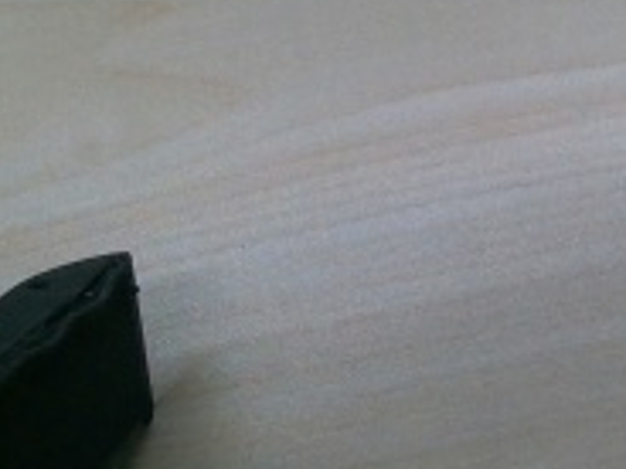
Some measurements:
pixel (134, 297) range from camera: 87 millimetres
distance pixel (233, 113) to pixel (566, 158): 53 millimetres
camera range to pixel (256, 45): 128 millimetres
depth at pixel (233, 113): 122 millimetres
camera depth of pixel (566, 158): 109 millimetres
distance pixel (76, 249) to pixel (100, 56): 36 millimetres
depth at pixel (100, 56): 132 millimetres
